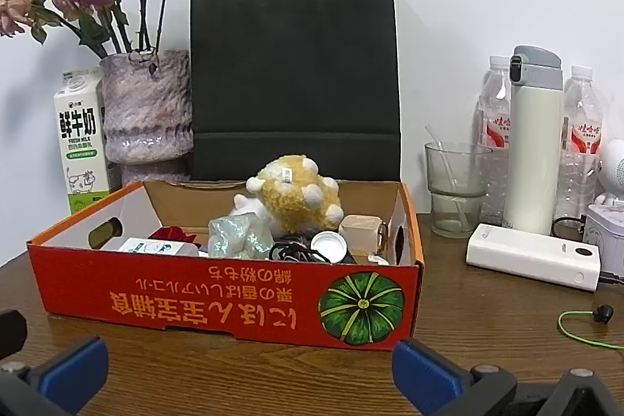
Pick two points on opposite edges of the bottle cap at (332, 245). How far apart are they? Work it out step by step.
Actual size ≈ 3.1 cm
Edge pixels: (316, 234), (346, 255)
Size in pixels = sqrt((346 - 316)^2 + (255 - 234)^2) = 37 px
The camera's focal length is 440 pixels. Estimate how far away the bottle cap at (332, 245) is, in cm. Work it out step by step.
Distance = focal length * actual size / size in pixels = 440 * 3.1 / 37 = 36.9 cm
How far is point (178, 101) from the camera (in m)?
0.55
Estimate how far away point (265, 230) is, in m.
0.38
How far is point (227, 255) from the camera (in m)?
0.36
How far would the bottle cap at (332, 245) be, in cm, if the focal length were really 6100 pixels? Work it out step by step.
Distance = focal length * actual size / size in pixels = 6100 * 3.1 / 37 = 511.1 cm
